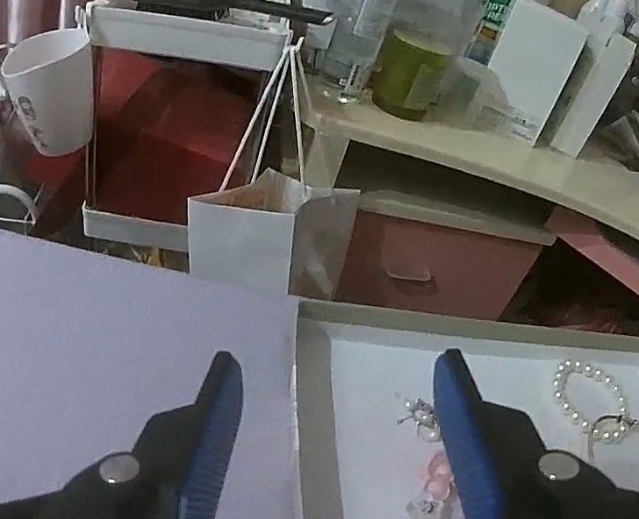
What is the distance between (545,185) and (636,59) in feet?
1.44

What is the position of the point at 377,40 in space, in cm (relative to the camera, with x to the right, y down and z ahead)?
(6.6, -25.0, 58.0)

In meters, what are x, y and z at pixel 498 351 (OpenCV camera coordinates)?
(0.121, 0.063, 0.351)

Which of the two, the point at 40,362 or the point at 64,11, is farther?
the point at 64,11

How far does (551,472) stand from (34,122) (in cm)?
51.8

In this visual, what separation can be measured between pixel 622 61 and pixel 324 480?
67.9 cm

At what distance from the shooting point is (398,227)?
2.298 feet

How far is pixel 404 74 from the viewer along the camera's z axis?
0.60m

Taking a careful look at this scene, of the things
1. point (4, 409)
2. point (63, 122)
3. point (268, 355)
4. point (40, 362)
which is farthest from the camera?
point (63, 122)

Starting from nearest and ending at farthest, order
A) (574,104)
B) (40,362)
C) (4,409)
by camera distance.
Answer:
(4,409), (40,362), (574,104)

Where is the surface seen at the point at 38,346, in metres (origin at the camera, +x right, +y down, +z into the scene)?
(-0.155, 0.049, 0.267)

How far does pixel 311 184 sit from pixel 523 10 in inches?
14.00

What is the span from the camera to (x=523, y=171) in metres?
0.64

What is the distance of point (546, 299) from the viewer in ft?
3.43

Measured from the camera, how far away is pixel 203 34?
0.48 metres

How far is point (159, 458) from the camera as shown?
8.4 cm

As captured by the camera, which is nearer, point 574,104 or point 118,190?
point 118,190

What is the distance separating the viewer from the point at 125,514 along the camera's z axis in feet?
0.23

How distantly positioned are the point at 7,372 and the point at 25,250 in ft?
0.31

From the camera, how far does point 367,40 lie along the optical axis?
0.57 metres

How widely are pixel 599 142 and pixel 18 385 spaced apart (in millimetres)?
890

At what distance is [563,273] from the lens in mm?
1071
